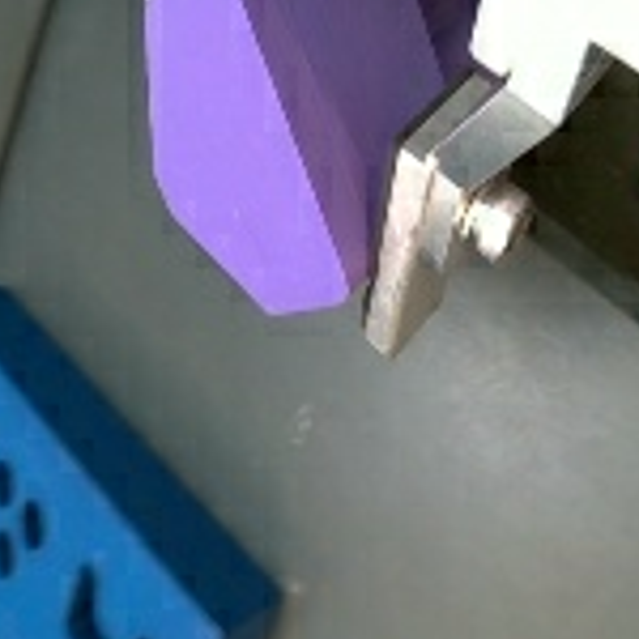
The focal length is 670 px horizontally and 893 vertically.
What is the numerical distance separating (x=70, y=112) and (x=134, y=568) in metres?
0.200

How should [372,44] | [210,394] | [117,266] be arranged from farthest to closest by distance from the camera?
[117,266]
[210,394]
[372,44]

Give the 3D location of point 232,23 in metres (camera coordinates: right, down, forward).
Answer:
(-0.017, -0.042, 0.125)

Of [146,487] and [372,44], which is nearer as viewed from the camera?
[372,44]

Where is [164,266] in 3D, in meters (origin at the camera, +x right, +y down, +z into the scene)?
(-0.079, -0.020, 0.333)

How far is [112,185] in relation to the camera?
350 mm

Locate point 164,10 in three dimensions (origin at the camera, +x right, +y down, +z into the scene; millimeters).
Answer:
(-33, -48, 137)

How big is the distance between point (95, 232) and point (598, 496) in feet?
0.856

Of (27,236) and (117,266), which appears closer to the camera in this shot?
(117,266)

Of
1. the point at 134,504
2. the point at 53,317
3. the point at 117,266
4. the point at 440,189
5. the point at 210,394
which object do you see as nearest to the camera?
the point at 440,189

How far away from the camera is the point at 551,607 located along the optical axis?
0.812ft

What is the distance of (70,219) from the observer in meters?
0.366

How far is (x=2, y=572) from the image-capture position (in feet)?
1.052

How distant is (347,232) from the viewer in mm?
133

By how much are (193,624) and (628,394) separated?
0.172m

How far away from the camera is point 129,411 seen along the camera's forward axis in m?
0.344

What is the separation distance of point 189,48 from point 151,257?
0.692 feet

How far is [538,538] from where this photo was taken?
0.250 metres

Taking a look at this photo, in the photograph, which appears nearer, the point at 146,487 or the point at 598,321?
the point at 598,321

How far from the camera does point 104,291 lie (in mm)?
353

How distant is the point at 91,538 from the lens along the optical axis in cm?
28.7

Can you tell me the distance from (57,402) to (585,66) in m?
0.286

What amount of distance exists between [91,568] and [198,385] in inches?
3.20
